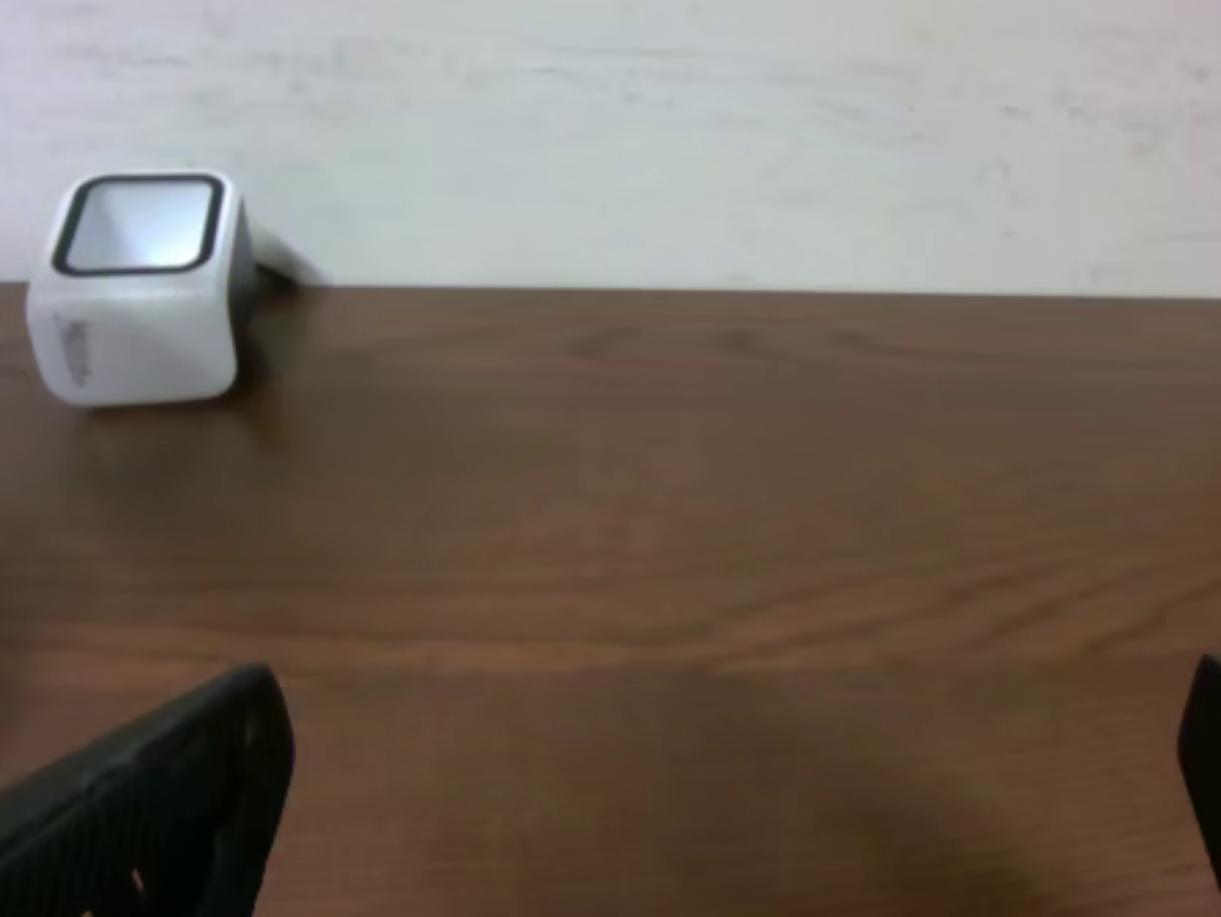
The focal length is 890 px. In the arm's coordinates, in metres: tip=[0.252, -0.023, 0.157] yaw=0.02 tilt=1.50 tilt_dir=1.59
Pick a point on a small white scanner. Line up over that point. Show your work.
Small white scanner: pixel (140, 286)
Going straight down, the gripper lands: below the picture
Error right in the picture ≈ -0.277 m
Error up in the picture ≈ 0.335 m
Picture right, in the arm's axes = (cos(yaw), sin(yaw)) = (cos(0.02), sin(0.02)) = (1.000, 0.020)
Picture up, in the arm's axes = (-sin(yaw), cos(yaw)) = (-0.020, 1.000)
Move = error right · picture right + error up · picture up = -0.277 · (1.000, 0.020) + 0.335 · (-0.020, 1.000) = (-0.284, 0.329) m
Goal = tip + move = (0.252, -0.023) + (-0.284, 0.329) = (-0.032, 0.306) m
Length of the move = √((-0.284)² + 0.329²) = 0.435 m
Lined up before moving (within 0.02 m)? 0.435 ≥ 0.02, so no
